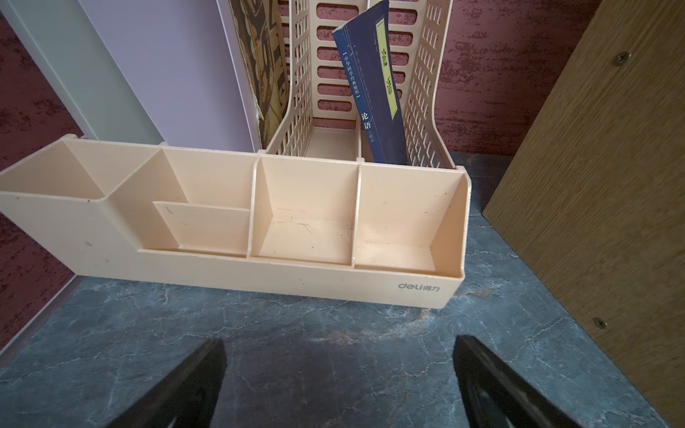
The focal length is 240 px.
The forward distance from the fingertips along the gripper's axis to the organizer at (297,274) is 8.2 cm.
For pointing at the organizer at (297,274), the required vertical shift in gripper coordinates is down.
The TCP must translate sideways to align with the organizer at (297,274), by 3.3 cm left.
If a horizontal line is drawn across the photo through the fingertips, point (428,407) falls below it.
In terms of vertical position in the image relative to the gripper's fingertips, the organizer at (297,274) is further up.
